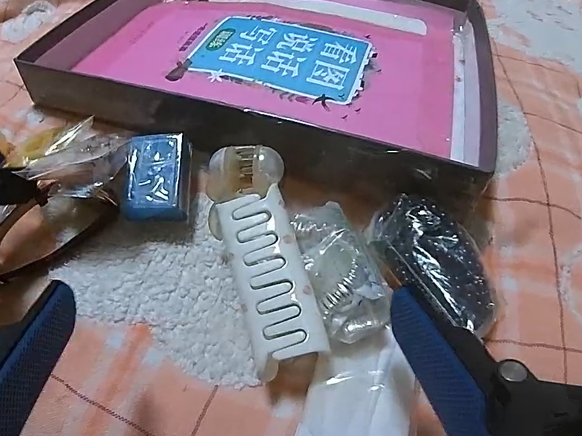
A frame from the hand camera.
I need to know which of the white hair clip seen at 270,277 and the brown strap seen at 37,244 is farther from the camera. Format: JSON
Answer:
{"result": "brown strap"}
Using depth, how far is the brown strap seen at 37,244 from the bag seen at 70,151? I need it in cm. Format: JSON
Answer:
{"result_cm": 5.5}
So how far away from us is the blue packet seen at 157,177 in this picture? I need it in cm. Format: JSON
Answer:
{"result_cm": 18.9}
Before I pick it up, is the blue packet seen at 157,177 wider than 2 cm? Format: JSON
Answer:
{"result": true}
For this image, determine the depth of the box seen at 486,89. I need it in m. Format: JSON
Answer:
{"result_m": 0.196}
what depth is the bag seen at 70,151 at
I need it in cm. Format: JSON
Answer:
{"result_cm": 19.1}
